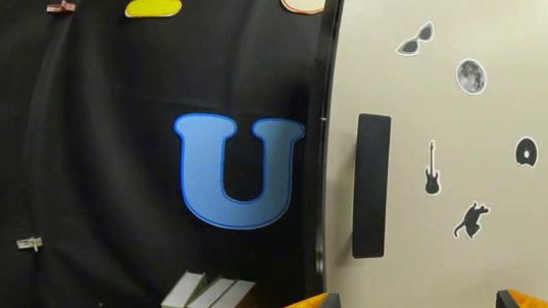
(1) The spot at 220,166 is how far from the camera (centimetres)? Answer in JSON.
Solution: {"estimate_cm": 85.1}
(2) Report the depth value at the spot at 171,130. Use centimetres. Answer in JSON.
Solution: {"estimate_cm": 84.0}
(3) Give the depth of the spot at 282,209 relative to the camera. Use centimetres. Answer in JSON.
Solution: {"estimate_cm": 86.3}
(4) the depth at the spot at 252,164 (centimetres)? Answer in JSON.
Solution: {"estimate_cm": 85.7}
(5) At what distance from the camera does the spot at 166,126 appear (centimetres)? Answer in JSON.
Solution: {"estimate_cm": 83.9}
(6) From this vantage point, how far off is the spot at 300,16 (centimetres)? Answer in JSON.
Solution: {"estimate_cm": 85.7}
